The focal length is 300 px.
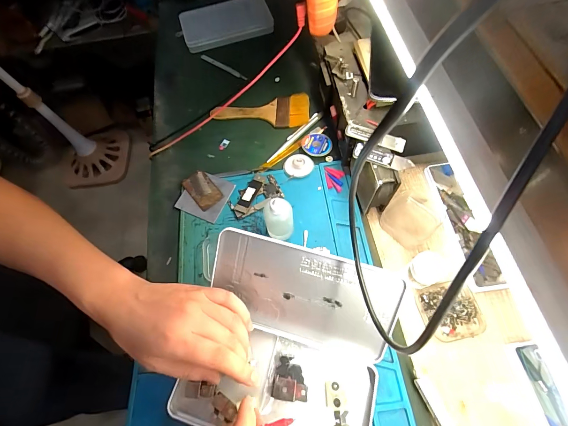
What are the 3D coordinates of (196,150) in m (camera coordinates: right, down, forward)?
(-0.139, -0.100, 0.477)

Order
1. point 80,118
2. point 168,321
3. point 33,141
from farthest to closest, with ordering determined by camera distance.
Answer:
point 80,118 → point 33,141 → point 168,321

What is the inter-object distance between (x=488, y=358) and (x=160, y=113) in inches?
22.96

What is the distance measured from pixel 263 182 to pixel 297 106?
0.488ft

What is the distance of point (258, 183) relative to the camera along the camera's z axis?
435mm

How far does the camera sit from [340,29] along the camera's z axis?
1.761ft

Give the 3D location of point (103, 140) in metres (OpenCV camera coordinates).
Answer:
(-0.865, -0.350, 1.439)

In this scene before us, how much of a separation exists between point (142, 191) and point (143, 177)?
0.222 ft

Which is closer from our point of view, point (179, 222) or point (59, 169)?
point (179, 222)

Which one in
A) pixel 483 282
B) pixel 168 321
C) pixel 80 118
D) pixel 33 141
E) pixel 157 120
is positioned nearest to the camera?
pixel 168 321

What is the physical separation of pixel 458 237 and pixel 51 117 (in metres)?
1.399

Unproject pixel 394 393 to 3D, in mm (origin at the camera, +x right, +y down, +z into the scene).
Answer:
(117, 191, 316)

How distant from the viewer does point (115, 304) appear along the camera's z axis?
28.5cm

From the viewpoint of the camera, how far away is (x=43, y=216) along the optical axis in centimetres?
31.9

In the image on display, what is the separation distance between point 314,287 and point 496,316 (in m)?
0.218

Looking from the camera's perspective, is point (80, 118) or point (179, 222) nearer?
point (179, 222)

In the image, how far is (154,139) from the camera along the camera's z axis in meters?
0.496

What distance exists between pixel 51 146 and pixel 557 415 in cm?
166.0

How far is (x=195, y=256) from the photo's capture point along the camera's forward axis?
39.8cm

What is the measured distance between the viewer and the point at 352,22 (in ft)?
1.788

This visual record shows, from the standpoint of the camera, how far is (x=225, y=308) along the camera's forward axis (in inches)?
11.63

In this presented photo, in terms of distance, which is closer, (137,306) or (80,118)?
(137,306)

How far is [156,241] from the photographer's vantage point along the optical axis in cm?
41.2
